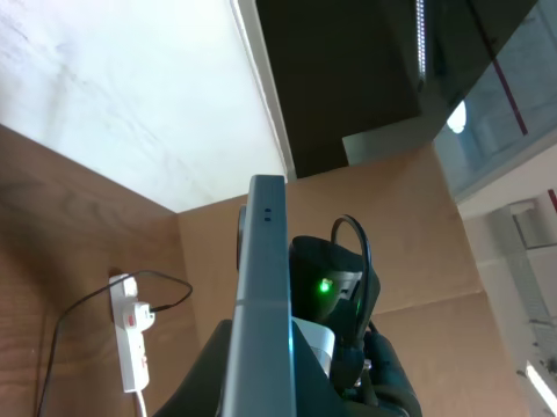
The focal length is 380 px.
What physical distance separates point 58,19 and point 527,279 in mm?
3426

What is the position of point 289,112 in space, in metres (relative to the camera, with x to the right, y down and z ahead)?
(0.020, -0.187, 0.739)

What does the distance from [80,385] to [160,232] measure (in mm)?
494

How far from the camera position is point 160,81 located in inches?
19.85

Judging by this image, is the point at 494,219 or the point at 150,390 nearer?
the point at 150,390

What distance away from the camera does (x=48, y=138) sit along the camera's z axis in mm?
563

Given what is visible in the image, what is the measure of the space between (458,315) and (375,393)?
78.4 centimetres

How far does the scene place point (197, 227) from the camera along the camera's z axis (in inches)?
44.03

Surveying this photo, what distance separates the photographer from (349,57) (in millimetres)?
643

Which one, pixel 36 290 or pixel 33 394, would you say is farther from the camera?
pixel 36 290

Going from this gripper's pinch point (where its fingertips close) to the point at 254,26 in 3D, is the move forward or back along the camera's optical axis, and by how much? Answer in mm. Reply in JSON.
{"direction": "forward", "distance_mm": 392}

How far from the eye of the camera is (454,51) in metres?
0.720

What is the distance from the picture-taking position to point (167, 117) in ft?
1.961

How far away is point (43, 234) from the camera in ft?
1.739

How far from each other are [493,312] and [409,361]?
0.236m

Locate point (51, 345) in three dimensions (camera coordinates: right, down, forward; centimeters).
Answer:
(-31.1, 18.9, 49.3)

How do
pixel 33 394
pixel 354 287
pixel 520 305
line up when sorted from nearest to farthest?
pixel 354 287 < pixel 33 394 < pixel 520 305

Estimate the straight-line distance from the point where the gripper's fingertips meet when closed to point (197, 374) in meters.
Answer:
0.031

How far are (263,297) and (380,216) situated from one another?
986 millimetres

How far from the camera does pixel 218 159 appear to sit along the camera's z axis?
0.816 meters

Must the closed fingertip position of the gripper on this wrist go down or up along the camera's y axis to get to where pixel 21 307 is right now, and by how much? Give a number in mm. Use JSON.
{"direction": "down", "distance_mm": 93}

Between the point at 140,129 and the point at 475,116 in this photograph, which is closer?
the point at 140,129

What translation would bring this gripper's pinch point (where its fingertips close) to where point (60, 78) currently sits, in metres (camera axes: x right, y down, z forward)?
(-0.261, -0.195, 0.350)

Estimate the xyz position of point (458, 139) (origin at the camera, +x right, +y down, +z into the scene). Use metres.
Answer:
(1.507, -0.580, 3.260)

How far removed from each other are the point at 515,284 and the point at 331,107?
308.2cm

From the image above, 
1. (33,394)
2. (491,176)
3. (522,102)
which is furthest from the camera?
(522,102)

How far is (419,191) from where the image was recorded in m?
1.041
